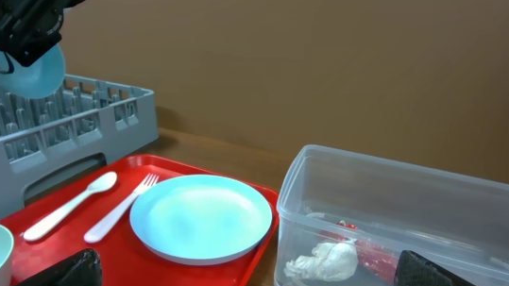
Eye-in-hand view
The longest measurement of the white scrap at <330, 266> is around 0.07 m.
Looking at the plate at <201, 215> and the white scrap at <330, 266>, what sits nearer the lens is the white scrap.
